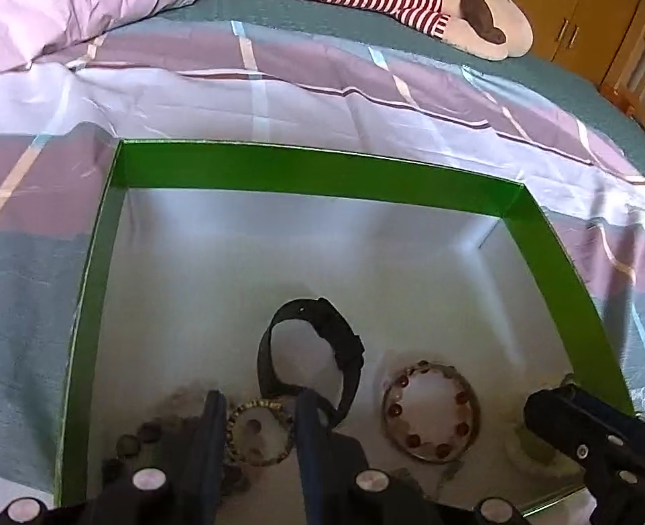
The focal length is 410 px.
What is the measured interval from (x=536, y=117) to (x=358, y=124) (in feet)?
1.385

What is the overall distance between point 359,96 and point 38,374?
0.433 meters

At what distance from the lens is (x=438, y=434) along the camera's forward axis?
0.214 m

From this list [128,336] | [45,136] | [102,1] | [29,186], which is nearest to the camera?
[128,336]

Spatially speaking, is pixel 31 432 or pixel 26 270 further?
pixel 26 270

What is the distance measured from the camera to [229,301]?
9.28 inches

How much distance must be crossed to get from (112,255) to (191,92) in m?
0.261

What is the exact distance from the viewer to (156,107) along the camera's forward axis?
1.169 ft

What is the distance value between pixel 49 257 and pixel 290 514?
209mm

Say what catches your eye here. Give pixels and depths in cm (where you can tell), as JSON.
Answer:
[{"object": "beaded bracelet", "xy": [261, 432]}, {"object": "green-walled box", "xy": [318, 170], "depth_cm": 24.2}, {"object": "red-beaded bangle", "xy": [432, 411]}]

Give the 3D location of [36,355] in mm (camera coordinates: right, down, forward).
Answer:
(-152, 48, 179)

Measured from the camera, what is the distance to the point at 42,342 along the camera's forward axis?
0.185 metres

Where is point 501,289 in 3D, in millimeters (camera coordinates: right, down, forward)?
(141, 18, 301)

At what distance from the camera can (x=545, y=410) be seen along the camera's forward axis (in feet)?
0.485

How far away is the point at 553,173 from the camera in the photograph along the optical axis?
0.500m

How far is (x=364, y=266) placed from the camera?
282 mm

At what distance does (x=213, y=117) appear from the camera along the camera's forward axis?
1.198 feet

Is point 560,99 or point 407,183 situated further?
point 560,99
